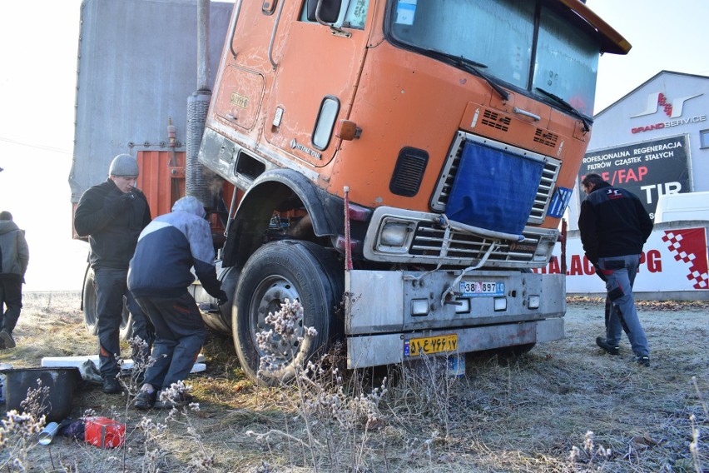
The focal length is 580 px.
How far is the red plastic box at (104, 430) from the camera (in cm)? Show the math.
Edges: (84, 432), (124, 432)
Physical size ≈ 22.7 cm
Size in the image = 124 − 84 = 40 px
Depth = focal length × physical size / size in the image = 580 × 22.7 / 40 = 329.1 cm
